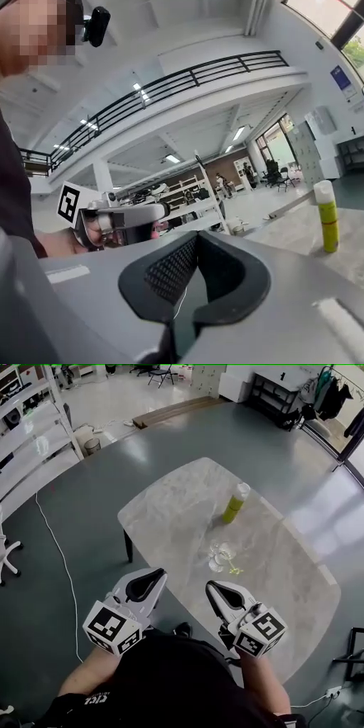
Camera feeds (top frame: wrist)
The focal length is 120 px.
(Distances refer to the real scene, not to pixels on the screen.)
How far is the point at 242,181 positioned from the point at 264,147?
1.728 meters

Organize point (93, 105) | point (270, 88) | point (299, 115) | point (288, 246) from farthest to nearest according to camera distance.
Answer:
point (93, 105) → point (299, 115) → point (270, 88) → point (288, 246)

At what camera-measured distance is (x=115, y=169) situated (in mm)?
3926

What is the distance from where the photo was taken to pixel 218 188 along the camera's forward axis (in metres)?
5.276

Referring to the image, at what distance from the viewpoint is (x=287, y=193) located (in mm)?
3017

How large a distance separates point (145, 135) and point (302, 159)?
13.567 ft

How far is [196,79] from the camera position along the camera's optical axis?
7.292 ft

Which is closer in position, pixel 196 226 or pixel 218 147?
pixel 196 226

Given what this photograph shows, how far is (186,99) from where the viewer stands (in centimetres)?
205.6

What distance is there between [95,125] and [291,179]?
21.728 feet

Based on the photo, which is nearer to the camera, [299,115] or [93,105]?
[299,115]

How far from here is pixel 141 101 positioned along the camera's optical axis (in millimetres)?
2501

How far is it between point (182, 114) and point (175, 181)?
4.356m

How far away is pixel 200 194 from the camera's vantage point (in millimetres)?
5583

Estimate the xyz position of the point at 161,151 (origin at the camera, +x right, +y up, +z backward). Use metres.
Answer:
(-0.700, 1.008, -4.065)

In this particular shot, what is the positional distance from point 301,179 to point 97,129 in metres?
6.504

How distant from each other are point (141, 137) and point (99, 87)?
3.933 meters

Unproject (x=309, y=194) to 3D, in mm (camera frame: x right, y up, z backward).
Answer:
(3015, -380, -2073)

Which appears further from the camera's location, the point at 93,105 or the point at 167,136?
the point at 93,105

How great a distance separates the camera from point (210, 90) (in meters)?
1.930

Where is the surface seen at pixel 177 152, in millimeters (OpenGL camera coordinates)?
(-158, 1052, -4338)

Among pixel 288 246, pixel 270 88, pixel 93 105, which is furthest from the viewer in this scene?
pixel 93 105

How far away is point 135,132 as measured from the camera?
235.4 cm
